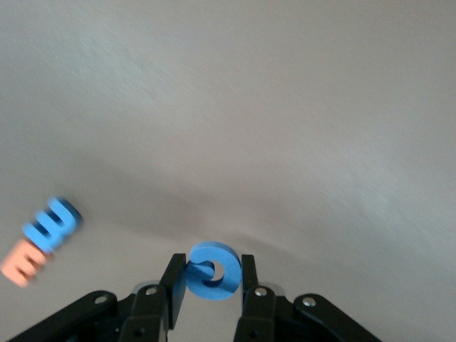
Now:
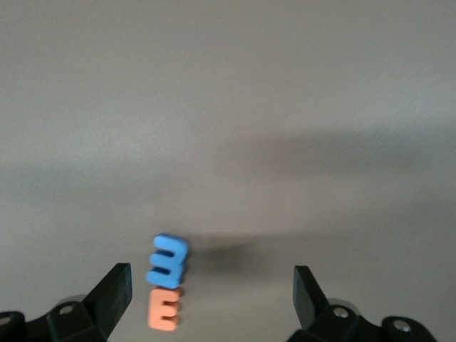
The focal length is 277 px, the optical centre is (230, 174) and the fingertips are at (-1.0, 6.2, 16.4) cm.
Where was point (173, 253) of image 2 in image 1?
[61, 221]
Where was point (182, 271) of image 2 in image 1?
[61, 242]
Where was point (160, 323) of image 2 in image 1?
[14, 274]
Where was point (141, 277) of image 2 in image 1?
[19, 223]
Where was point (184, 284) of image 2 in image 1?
[56, 253]
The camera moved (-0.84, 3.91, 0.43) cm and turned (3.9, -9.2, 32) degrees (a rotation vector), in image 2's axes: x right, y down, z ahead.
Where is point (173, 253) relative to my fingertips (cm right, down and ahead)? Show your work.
In image 1: (61, 221)
Lens distortion: small
With the camera's turn undone = (61, 221) rotated by (-3.9, 9.2, -32) degrees = (164, 303)
Parallax in y = 303 - 253 = 50 px
Pixels from centre = 303 - 174 = 129 px
Depth = (focal length · move down - pixels from centre · move ahead) / parallax = (277 · 3.91 - 129 · 0.43) / 50 = (1083.07 - 55.47) / 50 = 1027.6 / 50 = 20.6 cm
Right of the camera = (x - centre x) · depth / focal length = (173 - 230) · 20.6 / 277 = -4.2 cm
Down from the camera = (y - centre y) · depth / focal length = (253 - 174) · 20.6 / 277 = 5.9 cm
Offset = (right, down, depth) - fingertips = (-4.2, 5.9, 20.6) - (-1.0, 6.2, 16.4) = (-3.2, -0.3, 4.2) cm
Is that point where the fingertips would close? no
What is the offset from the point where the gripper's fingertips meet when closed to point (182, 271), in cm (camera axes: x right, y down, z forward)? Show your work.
In image 1: (61, 242)
Lens distortion: small
With the camera's turn undone = (61, 242) rotated by (-3.9, 9.2, -32) degrees = (174, 321)
Parallax in y = 321 - 271 = 50 px
Pixels from centre = 321 - 174 = 147 px
Depth = (focal length · move down - pixels from centre · move ahead) / parallax = (277 · 3.91 - 147 · 0.43) / 50 = (1083.07 - 63.21) / 50 = 1019.86 / 50 = 20.4 cm
Right of the camera = (x - centre x) · depth / focal length = (182 - 230) · 20.4 / 277 = -3.5 cm
Down from the camera = (y - centre y) · depth / focal length = (271 - 174) · 20.4 / 277 = 7.1 cm
Offset = (right, down, depth) - fingertips = (-3.5, 7.1, 20.4) - (-1.0, 6.2, 16.4) = (-2.5, 0.9, 4.0) cm
Is that point where the fingertips would close? no
